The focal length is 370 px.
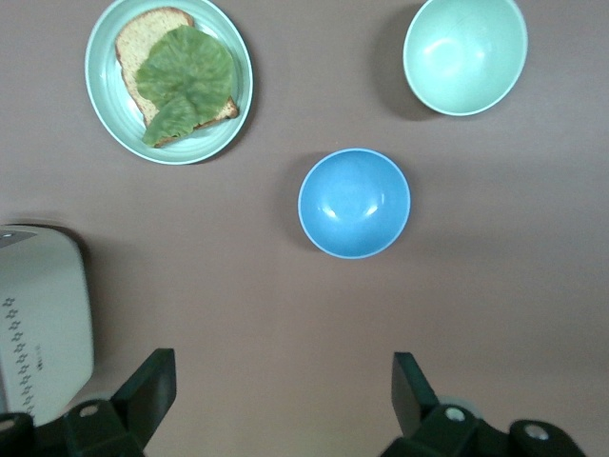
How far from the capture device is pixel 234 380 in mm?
568

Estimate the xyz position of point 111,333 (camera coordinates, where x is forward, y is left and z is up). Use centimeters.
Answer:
(54.8, 29.3, -15.1)

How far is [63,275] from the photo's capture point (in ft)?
1.513

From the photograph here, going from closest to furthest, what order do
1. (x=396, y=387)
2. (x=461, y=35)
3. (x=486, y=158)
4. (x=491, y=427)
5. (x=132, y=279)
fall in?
(x=491, y=427)
(x=396, y=387)
(x=461, y=35)
(x=486, y=158)
(x=132, y=279)

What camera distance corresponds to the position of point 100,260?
1.703 feet

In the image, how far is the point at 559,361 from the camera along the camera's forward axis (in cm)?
55.9

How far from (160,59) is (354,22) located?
23.5 cm

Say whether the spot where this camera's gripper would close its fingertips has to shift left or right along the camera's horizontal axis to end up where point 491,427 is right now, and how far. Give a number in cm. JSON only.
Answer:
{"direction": "right", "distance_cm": 6.4}

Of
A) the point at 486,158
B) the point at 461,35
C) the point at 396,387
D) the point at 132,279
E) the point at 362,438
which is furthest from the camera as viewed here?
the point at 362,438

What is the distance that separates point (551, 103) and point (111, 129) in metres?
0.556

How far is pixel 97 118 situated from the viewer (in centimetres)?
47.1

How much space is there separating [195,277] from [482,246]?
40.8 cm

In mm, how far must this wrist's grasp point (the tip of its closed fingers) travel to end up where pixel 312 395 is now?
453

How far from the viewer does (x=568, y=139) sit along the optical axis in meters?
0.478

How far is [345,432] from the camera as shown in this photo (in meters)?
0.592

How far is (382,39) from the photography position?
44.9cm

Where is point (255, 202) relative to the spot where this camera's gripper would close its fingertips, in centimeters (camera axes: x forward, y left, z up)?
(33.6, 6.0, 10.3)

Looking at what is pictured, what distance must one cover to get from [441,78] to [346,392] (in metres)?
0.467

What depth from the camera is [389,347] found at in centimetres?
55.4

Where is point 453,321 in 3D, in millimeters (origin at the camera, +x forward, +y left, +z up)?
(543, -215, -131)

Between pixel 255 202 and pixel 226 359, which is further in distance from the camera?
pixel 226 359

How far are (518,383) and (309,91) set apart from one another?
53.4 centimetres

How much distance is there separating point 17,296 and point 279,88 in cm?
37.8

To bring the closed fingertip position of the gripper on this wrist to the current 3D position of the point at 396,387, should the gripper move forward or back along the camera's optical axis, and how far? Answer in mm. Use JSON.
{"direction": "back", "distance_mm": 20}

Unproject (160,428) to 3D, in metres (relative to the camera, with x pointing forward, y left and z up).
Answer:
(0.591, 0.238, -0.317)

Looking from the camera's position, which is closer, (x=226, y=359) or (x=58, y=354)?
(x=58, y=354)
